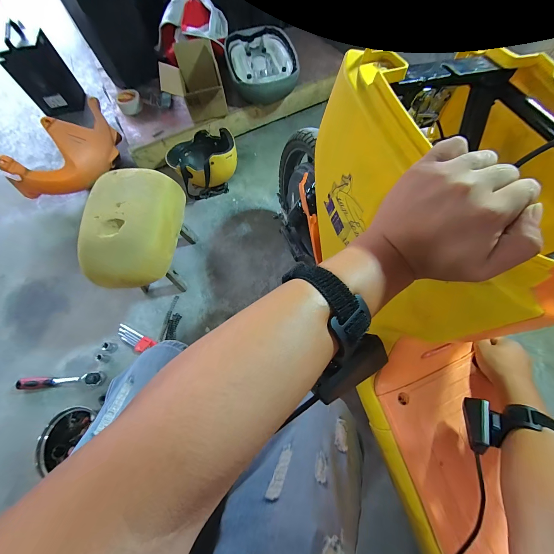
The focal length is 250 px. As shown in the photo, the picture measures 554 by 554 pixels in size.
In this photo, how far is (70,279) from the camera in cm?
85.0

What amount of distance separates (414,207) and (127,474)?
242 millimetres

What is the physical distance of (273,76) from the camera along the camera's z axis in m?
0.994

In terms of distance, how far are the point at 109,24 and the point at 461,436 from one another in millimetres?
1563

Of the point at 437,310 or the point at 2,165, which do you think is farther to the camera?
the point at 2,165

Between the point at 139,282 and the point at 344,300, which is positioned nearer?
the point at 344,300

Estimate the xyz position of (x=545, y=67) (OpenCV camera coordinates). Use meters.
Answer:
(0.328, -0.255, 0.310)

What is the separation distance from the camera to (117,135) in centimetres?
106.5

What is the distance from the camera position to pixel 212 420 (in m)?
0.119

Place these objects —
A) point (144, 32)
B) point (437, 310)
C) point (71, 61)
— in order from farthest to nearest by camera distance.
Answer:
1. point (71, 61)
2. point (144, 32)
3. point (437, 310)

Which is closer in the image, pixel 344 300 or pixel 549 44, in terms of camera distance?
pixel 344 300

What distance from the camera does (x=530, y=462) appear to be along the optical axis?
306mm

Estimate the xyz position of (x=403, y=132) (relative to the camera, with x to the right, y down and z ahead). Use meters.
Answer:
(0.118, -0.134, 0.236)

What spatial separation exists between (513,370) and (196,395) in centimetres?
52.3

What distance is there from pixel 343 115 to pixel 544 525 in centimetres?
46.3

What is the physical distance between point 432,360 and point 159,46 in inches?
61.38

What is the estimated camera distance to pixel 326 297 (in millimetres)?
177

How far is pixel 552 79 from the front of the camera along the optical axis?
31.1 cm

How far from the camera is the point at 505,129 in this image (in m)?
0.378

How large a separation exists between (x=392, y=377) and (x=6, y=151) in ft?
5.860

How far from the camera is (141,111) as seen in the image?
3.457ft

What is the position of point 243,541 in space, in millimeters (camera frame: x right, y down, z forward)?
(-43, 334, 321)

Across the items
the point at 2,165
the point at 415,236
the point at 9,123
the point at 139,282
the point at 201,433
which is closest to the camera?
the point at 201,433
